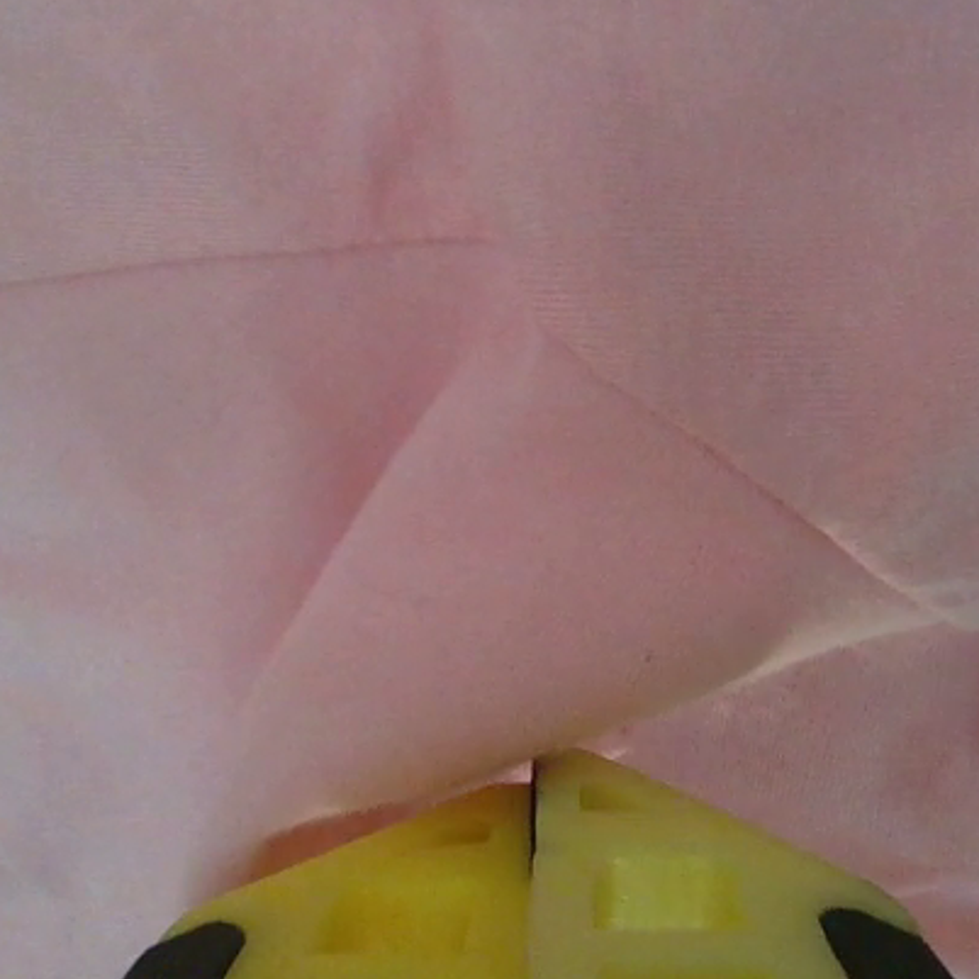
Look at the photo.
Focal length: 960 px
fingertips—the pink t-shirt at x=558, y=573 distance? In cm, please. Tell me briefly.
approx 2.3 cm
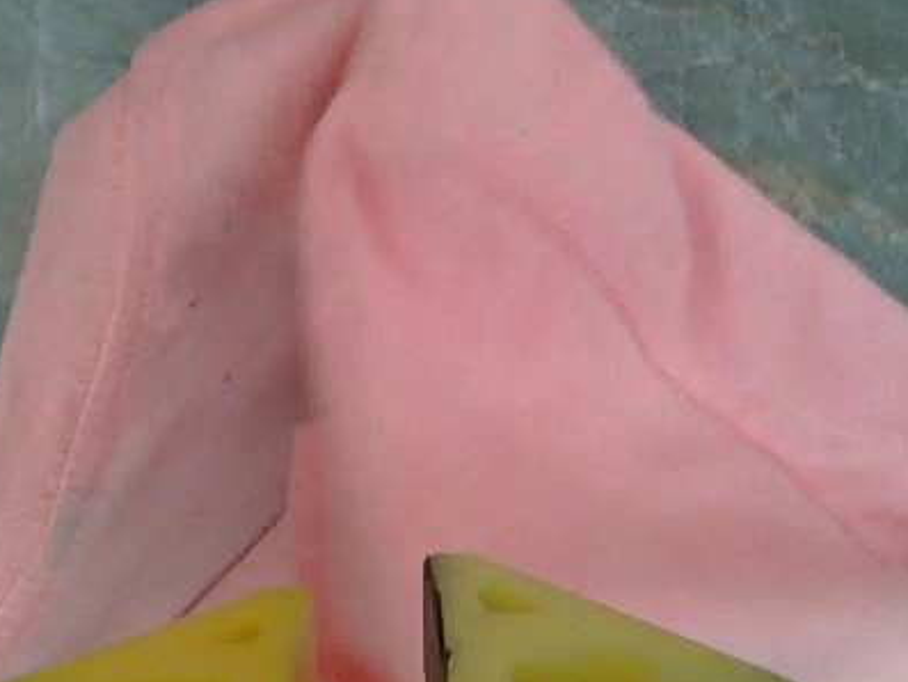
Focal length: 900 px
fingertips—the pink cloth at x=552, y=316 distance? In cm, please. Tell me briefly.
approx 8.7 cm
